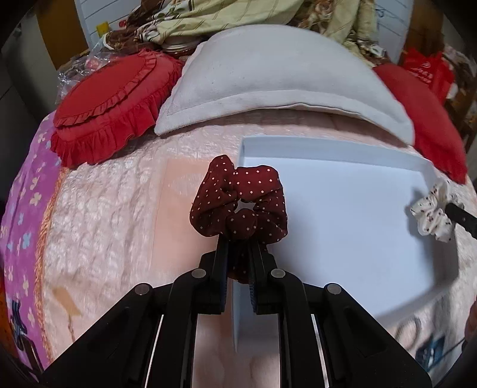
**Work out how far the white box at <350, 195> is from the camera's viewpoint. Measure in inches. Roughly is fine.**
The depth is 7 in.

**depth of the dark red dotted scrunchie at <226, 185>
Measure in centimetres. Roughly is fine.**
About 11 cm from the camera.

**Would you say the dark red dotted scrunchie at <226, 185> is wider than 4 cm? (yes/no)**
yes

